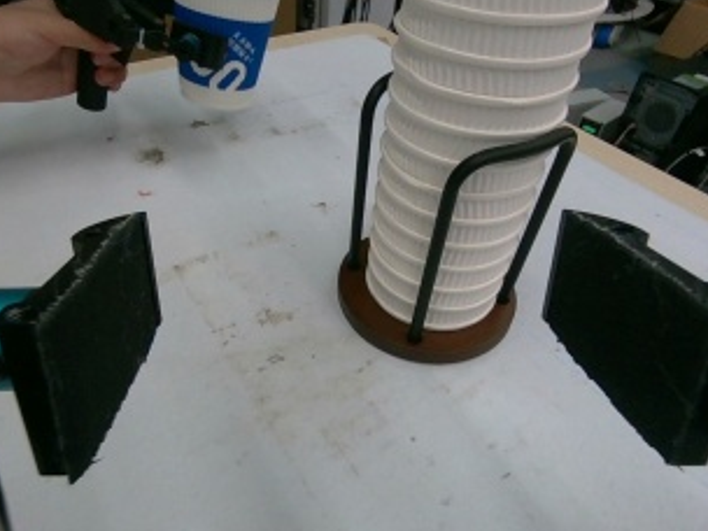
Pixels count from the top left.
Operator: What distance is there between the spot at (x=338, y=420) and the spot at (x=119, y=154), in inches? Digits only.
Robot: 12.0
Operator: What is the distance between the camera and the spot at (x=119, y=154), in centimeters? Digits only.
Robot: 41.5
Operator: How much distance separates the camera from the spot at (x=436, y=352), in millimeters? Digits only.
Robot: 276
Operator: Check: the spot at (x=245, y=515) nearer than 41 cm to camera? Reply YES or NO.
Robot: YES
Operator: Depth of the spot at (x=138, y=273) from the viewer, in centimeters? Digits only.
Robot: 9.1
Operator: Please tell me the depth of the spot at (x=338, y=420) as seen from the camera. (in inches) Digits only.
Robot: 9.9
